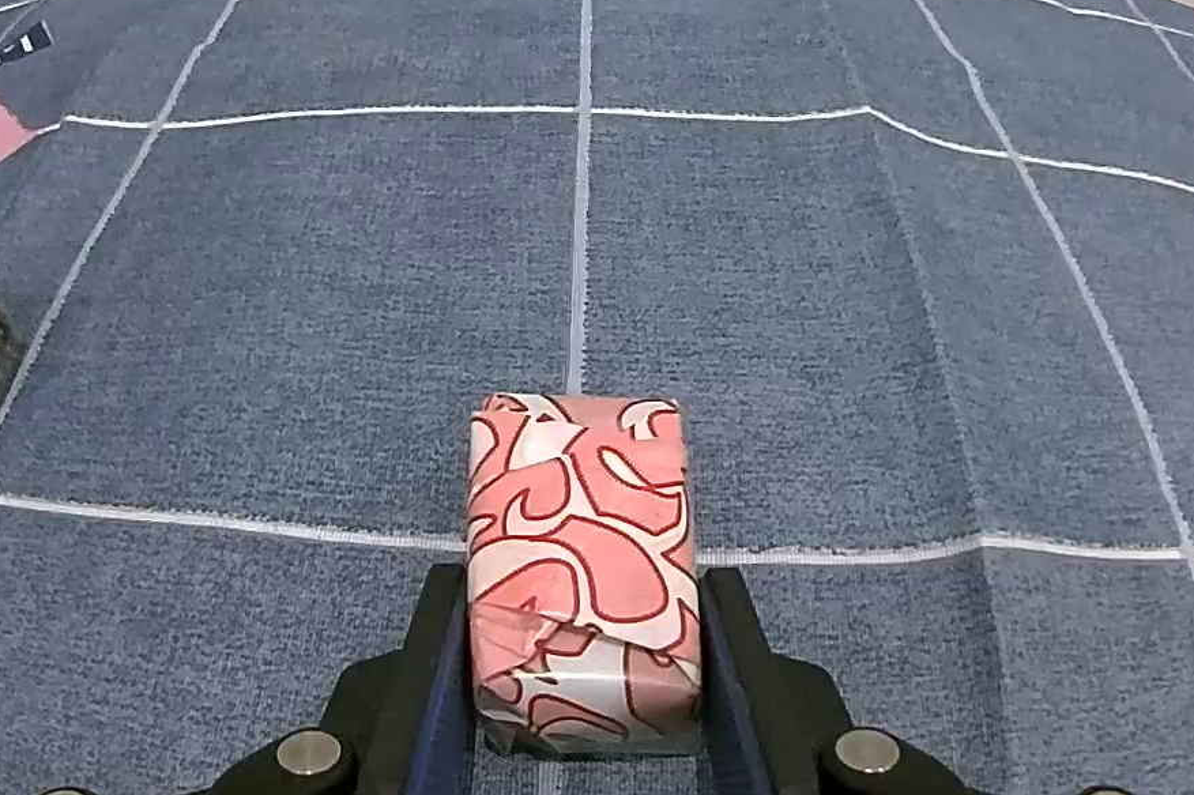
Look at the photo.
Drag the blue checked cloth located at <1077, 424> horizontally toward the nearest side edge of the frame. Which of its sides is at the front, left or right?
A. right B. left
A

Because of the blue checked cloth located at <1077, 424>, which side of the frame is the risky lane, right or left?
A. right B. left
A

